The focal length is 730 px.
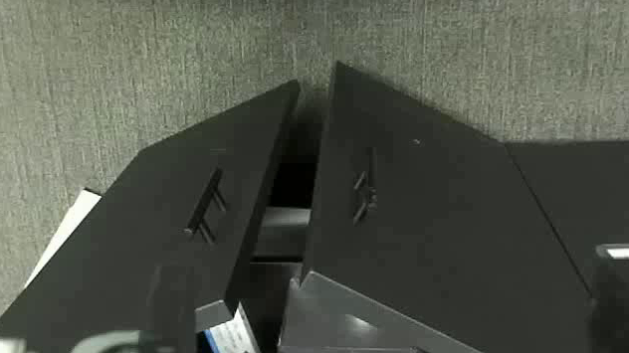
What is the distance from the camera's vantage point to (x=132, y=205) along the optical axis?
2.766 ft

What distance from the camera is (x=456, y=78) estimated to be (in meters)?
1.276

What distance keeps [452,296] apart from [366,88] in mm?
564

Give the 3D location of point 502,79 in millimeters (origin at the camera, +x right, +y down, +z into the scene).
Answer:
(315, -164, 1270)

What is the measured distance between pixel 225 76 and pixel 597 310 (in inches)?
46.39

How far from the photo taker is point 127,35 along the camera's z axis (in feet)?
4.229

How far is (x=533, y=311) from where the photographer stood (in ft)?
2.173

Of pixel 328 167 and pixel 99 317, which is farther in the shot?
pixel 328 167

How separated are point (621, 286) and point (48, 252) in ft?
4.641

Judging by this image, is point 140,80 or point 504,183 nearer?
point 504,183

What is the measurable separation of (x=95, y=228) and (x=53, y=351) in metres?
0.238

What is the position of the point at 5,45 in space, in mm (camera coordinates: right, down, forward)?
(-564, -240, 1312)

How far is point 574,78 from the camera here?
4.144 feet

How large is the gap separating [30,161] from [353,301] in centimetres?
104.3

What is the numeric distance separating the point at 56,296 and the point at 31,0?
77.9 centimetres

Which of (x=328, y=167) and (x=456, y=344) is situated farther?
(x=328, y=167)

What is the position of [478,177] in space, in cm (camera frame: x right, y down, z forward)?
(20.9, 0.2, 95.4)

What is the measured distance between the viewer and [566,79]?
49.76 inches

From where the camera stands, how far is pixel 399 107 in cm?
109.1

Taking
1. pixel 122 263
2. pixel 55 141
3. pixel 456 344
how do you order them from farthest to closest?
pixel 55 141 → pixel 122 263 → pixel 456 344

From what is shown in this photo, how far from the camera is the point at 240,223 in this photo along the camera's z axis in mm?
683

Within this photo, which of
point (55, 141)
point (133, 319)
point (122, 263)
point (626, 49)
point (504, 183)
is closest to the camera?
point (133, 319)

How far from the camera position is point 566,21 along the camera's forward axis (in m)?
1.236
